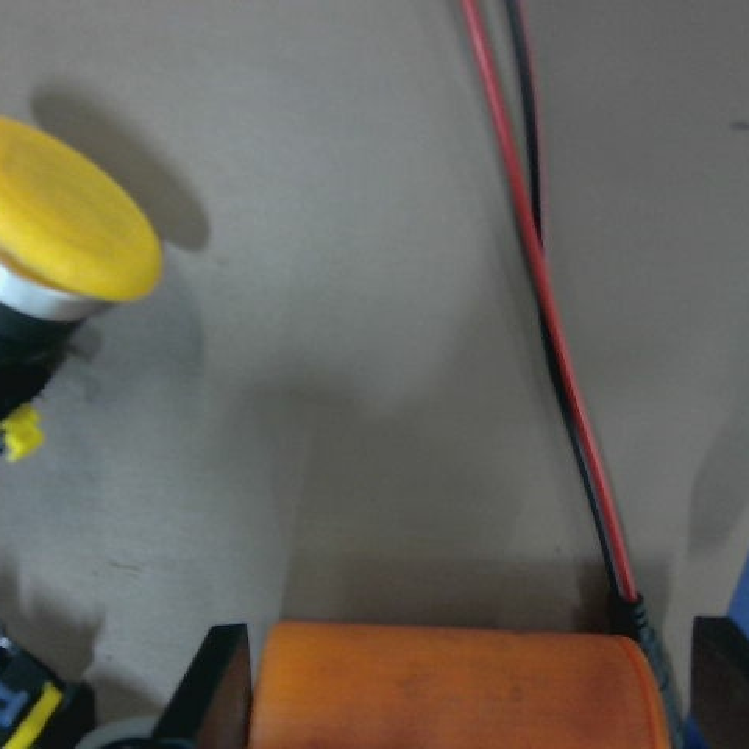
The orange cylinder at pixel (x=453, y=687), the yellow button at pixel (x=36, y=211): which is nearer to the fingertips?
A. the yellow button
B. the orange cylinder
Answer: B
